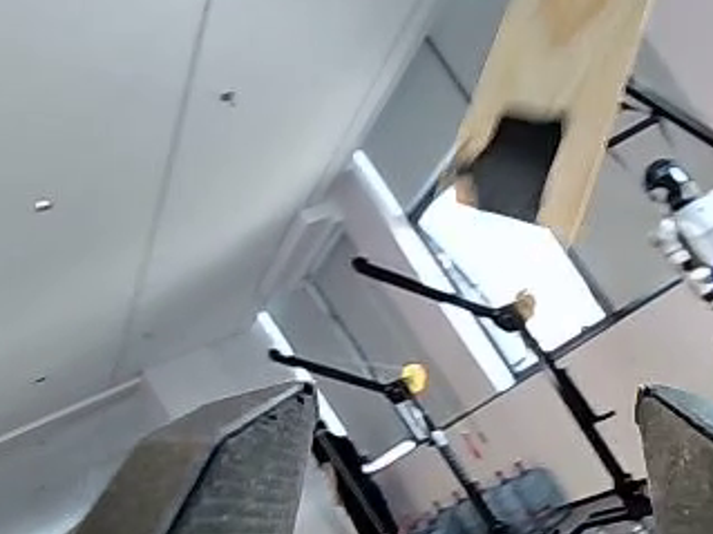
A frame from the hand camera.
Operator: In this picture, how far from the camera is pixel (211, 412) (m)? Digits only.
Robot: 0.086
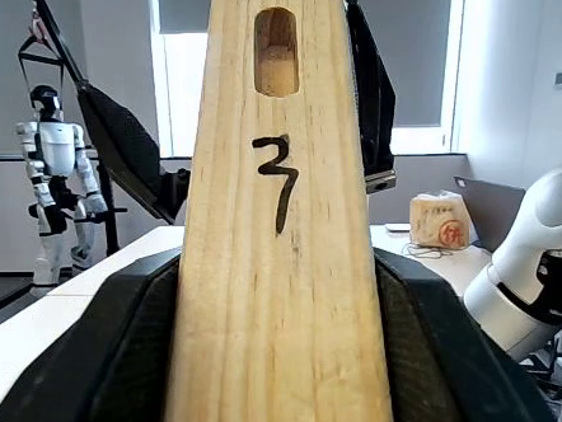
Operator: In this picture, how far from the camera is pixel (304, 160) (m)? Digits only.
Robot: 0.091
